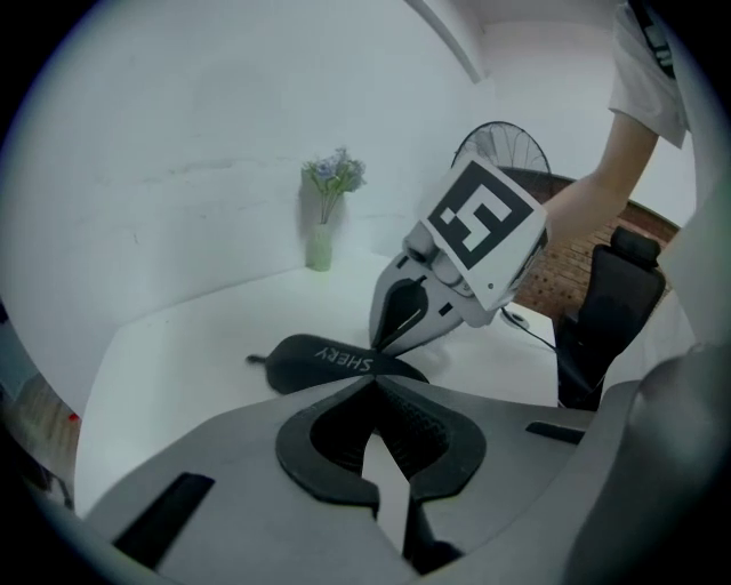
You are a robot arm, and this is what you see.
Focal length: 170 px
the camera and the vase at <320, 247> less than 10 inches apart? Answer: No.
the camera and point <229, 229> less than 20 inches apart? Answer: Yes.
the camera and point <450, 272> less than 2.4 inches apart? Answer: No.
